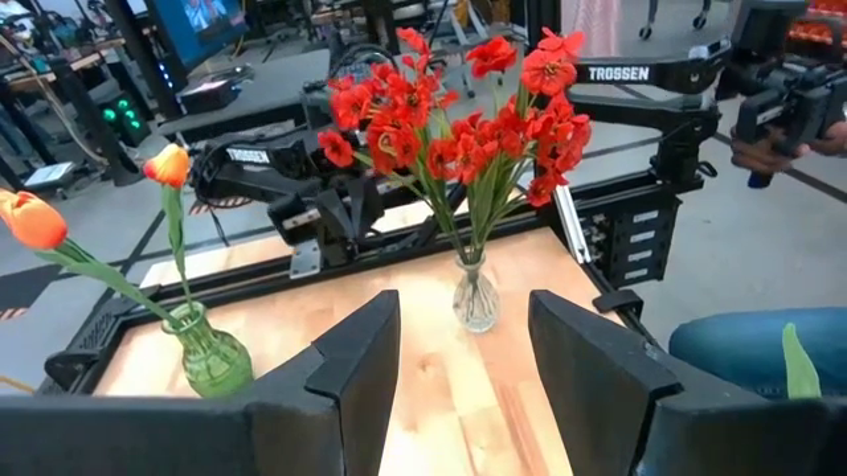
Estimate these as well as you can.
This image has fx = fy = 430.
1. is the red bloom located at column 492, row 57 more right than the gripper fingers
yes
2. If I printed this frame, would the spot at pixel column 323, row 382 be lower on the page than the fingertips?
yes
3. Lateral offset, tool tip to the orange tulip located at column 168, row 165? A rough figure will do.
0.26 metres left
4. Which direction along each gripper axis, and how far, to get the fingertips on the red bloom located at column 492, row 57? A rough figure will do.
0.04 metres right / 0.08 metres up / 0.27 metres forward
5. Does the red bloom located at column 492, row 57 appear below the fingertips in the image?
no
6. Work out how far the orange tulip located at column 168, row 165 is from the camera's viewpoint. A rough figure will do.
0.41 metres
